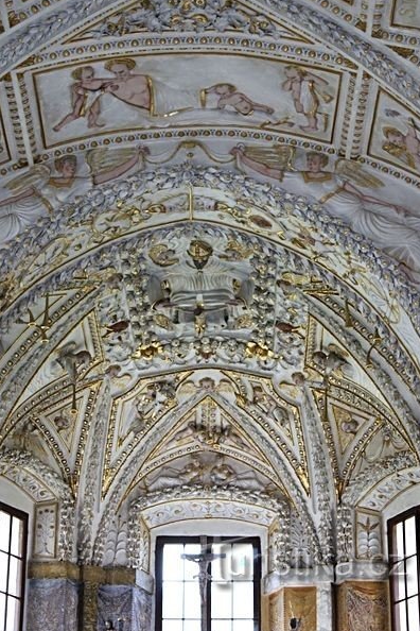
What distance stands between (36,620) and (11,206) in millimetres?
6674

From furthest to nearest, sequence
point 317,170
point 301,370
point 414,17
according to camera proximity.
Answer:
1. point 301,370
2. point 317,170
3. point 414,17

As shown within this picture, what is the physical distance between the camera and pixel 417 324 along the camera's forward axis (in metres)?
16.0

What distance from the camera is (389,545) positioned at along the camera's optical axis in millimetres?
19906

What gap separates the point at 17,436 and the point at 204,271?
12.9 ft

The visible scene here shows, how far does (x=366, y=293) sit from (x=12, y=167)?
4.42 metres

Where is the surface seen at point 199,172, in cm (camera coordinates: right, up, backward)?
(-11, 159, -1593)

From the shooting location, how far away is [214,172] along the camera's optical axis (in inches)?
627

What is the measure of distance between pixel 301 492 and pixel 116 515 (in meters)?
2.69

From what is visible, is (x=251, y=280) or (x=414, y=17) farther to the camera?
(x=251, y=280)

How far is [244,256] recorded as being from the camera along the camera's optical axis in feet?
57.7

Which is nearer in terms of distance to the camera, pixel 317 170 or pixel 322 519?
pixel 317 170

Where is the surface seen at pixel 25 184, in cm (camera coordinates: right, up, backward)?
(-202, 144, -1563)

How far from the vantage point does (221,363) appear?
19962 millimetres

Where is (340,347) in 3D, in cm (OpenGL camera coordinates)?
(170, -42, -1858)

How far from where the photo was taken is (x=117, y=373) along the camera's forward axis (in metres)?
19.8

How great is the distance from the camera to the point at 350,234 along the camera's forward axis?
15.8 metres

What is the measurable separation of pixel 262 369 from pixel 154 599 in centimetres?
377

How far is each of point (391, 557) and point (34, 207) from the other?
7.56m

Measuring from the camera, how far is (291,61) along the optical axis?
14282 mm

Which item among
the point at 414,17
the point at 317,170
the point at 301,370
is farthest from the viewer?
the point at 301,370

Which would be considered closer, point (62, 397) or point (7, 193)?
point (7, 193)

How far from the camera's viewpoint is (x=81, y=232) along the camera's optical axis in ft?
53.8
